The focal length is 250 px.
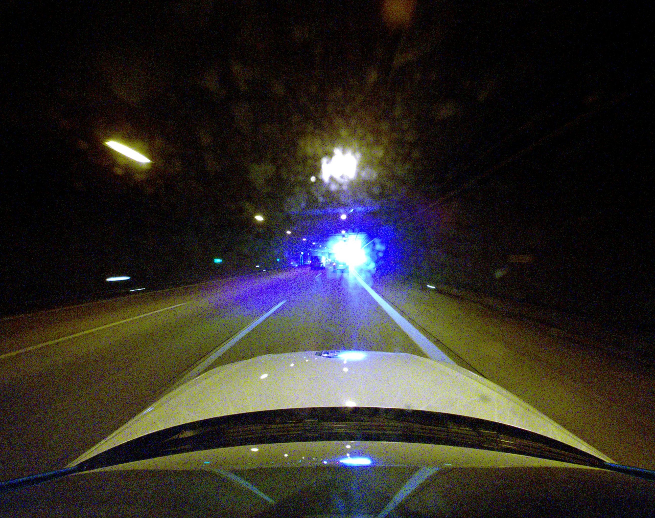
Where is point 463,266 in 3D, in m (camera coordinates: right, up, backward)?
(5.51, -0.37, -10.28)

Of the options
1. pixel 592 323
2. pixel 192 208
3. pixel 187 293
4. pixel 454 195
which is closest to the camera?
pixel 592 323

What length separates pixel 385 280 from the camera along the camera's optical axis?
16714 millimetres

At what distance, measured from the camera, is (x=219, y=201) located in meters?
14.0

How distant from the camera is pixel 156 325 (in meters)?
5.73

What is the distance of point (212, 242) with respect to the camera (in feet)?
69.6

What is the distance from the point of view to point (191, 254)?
18230 millimetres

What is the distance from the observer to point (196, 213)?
16.9 m

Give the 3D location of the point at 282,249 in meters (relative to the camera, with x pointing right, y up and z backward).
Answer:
(-9.07, 1.52, -45.07)

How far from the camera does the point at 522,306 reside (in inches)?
262

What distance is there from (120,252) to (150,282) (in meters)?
2.58

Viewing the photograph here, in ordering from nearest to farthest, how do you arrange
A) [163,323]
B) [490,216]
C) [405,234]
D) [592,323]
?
[592,323], [163,323], [490,216], [405,234]

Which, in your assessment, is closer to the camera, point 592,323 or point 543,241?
point 592,323

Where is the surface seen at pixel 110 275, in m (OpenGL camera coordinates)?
(-10.56, -0.82, -11.67)

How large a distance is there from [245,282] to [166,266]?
193 inches

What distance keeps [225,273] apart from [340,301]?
1805 cm

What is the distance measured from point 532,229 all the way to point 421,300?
376 cm

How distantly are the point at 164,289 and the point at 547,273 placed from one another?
1596cm

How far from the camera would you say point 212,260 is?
2108 cm

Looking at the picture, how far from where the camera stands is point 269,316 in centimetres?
652

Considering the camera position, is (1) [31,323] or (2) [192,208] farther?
(2) [192,208]

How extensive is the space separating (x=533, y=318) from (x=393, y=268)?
61.7 feet
